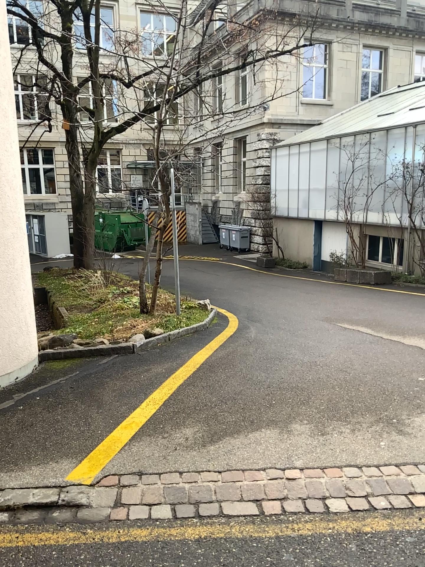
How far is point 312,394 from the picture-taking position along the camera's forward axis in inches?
152

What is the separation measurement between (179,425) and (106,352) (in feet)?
6.43

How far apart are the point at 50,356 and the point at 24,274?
3.28 ft

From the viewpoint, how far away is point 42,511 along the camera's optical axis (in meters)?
2.39

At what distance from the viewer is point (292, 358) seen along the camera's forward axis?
16.1 feet

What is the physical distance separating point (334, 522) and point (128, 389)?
2065mm

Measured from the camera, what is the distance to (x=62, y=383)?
4.05 meters

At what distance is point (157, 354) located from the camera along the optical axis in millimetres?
4953

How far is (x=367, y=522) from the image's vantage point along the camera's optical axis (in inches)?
92.0

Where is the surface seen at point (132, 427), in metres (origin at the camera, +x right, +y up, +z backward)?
(-0.54, -1.03, -3.21)

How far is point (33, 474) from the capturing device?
2.66 metres

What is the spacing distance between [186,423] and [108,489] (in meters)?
0.86

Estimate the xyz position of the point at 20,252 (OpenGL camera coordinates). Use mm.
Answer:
(-1723, 222, -4230)

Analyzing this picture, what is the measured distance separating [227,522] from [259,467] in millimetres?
495

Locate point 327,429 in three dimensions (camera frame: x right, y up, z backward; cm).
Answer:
(79, -104, -321)

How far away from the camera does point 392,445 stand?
2996 millimetres

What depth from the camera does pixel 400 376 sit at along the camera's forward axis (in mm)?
4312

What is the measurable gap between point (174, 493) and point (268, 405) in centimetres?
130
